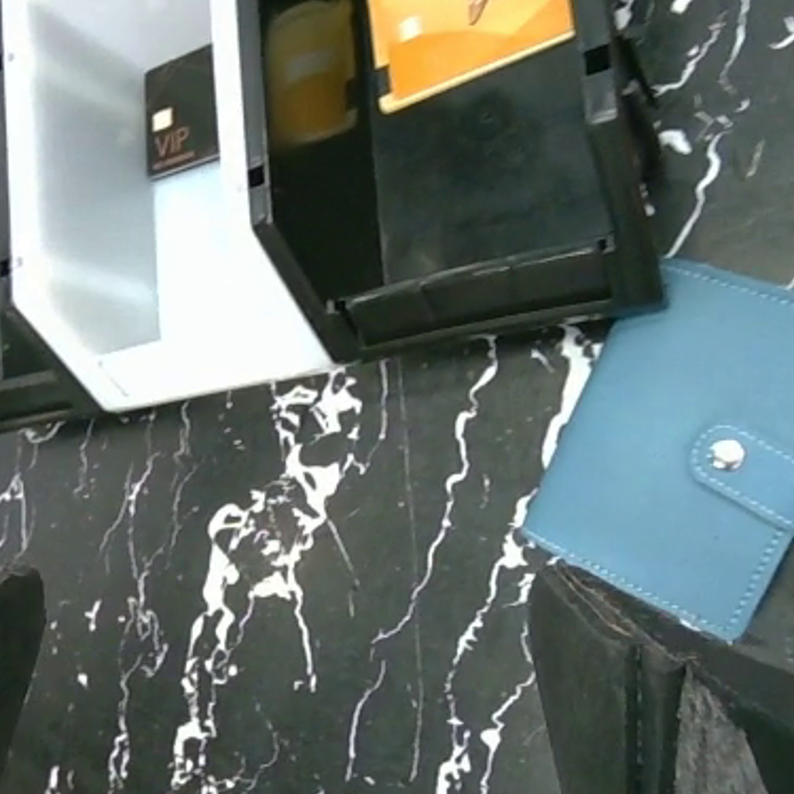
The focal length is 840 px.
lateral correction for the blue card holder @ [706, 430] = right
the blue card holder @ [706, 430] forward offset from fingertips along the approach axis (mm) = 91
